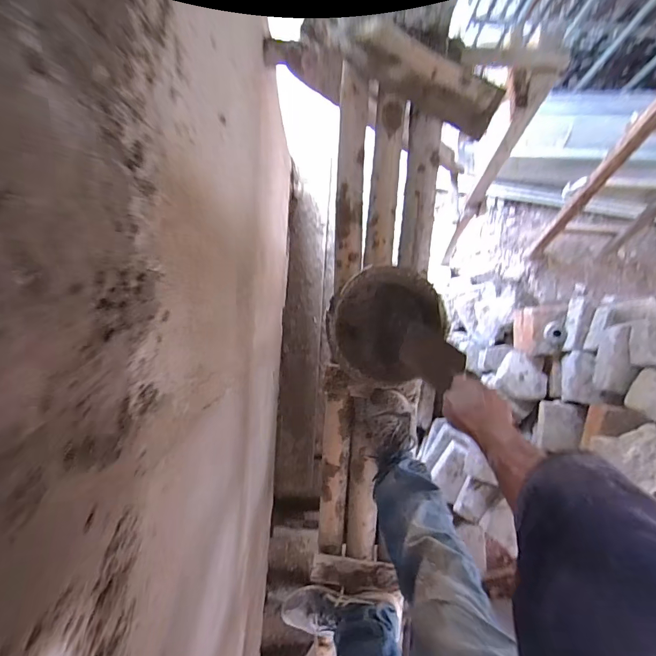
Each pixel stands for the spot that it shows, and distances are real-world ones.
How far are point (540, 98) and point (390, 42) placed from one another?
48.6cm

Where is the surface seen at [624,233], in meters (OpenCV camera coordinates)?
(1.471, -0.466, 2.068)

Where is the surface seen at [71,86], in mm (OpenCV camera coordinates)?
(-169, -159, 274)

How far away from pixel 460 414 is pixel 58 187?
482mm

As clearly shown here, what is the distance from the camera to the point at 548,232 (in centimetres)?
210.3

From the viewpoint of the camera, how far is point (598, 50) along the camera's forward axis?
1.942 metres

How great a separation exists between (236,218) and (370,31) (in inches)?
20.00

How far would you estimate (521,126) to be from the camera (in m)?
1.199

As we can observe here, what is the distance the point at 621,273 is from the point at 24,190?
2.742 metres

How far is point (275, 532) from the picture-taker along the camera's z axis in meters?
2.063

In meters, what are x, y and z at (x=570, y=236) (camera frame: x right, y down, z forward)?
(1.301, -0.493, 2.238)

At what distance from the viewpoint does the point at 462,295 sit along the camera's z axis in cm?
207.2

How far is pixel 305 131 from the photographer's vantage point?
6.640 ft

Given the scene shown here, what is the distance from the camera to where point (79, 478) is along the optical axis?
0.979 feet

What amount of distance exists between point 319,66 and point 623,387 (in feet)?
4.685

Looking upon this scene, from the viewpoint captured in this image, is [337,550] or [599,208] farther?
[599,208]

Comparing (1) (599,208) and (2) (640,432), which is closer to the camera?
(2) (640,432)

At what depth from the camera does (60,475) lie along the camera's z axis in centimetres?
27.6

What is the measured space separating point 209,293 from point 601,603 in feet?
1.840

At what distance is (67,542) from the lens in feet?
0.940

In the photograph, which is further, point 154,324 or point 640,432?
point 640,432

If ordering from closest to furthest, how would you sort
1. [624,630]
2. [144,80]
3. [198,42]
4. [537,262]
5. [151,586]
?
[624,630]
[144,80]
[151,586]
[198,42]
[537,262]

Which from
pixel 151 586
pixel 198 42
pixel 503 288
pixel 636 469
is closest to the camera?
pixel 151 586
